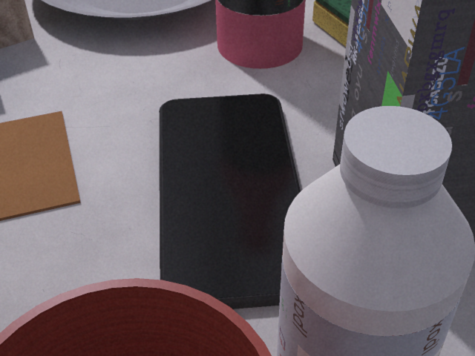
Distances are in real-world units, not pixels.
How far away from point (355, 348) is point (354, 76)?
0.149 meters

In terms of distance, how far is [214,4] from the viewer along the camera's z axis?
503 mm

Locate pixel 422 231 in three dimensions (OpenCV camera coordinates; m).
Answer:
(0.053, 0.015, 0.190)

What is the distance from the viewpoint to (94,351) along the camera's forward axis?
0.213 m

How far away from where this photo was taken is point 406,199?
183 mm

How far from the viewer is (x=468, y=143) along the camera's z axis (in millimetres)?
280

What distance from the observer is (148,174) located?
36.9 cm

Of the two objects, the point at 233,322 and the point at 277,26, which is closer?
the point at 233,322

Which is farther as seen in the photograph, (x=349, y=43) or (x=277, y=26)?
(x=277, y=26)

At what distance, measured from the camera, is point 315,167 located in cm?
37.2

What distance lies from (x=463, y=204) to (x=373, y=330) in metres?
0.130

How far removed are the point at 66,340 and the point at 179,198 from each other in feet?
0.487

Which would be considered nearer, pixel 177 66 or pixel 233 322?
pixel 233 322

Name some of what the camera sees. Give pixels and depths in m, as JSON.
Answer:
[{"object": "bottle", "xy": [375, 245], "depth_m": 0.190}]

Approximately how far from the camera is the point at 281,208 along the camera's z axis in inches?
13.29

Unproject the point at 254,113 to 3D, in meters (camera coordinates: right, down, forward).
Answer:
(0.010, -0.039, 0.394)

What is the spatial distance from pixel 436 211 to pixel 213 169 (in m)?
0.182

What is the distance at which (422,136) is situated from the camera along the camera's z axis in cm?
18.7
